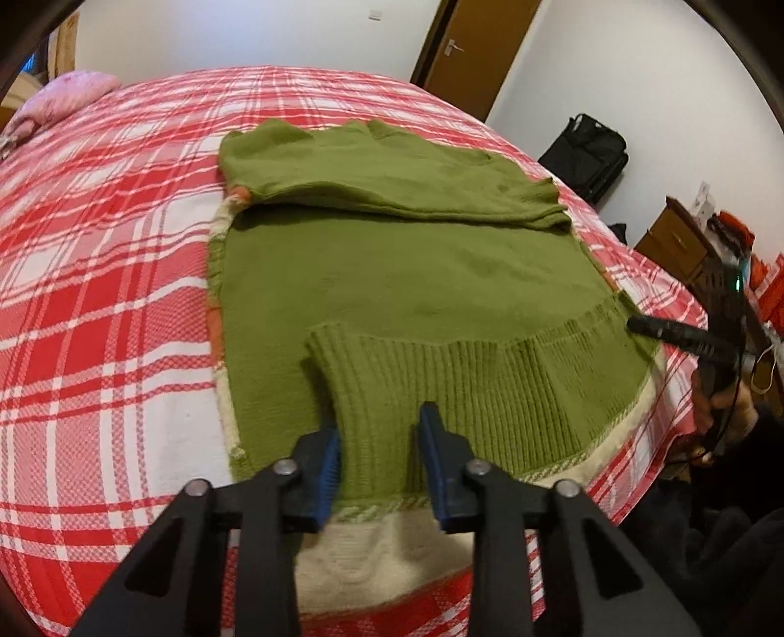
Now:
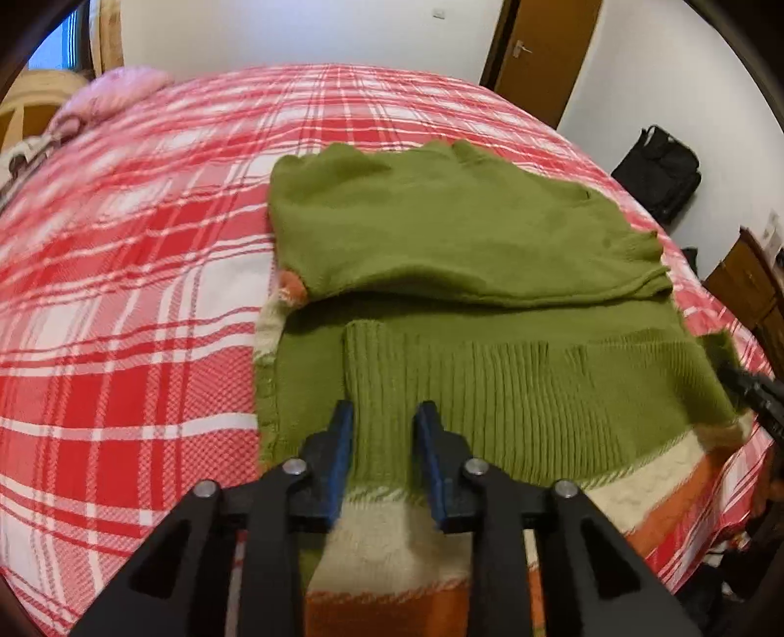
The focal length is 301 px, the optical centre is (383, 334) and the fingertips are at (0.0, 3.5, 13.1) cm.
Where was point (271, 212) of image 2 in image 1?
[221, 166]
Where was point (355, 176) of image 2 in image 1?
[287, 141]
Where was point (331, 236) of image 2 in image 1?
[269, 171]
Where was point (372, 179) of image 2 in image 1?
[300, 143]
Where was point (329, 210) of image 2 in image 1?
[266, 161]
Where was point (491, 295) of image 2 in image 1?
[386, 205]
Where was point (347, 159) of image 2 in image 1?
[280, 128]
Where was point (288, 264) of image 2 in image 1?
[236, 184]
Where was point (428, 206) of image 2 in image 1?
[341, 160]
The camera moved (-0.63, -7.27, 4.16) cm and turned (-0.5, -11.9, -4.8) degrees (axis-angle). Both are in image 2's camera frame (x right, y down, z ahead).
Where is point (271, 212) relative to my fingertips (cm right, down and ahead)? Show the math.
Match in image 1: (221, 166)
Lens distortion: too large to triangulate
Estimated depth ≈ 17.3 cm
Right of the camera ≈ -7.2 cm
Down from the camera ≈ -7.8 cm
Offset = (right, down, depth) - fingertips = (-7.2, -7.8, 17.3) - (0.0, 3.5, 13.1) = (-7.2, -11.3, 4.2) cm
Between the fingers? no
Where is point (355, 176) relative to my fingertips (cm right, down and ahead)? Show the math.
Match in image 1: (287, 141)
Lens distortion: too large to triangulate
Estimated depth ≈ 19.9 cm
Right of the camera ≈ -2.0 cm
Down from the camera ≈ -11.7 cm
Offset = (right, down, depth) - fingertips = (-2.0, -11.7, 19.9) - (0.0, 3.5, 13.1) = (-2.0, -15.2, 6.8) cm
Between the fingers? no
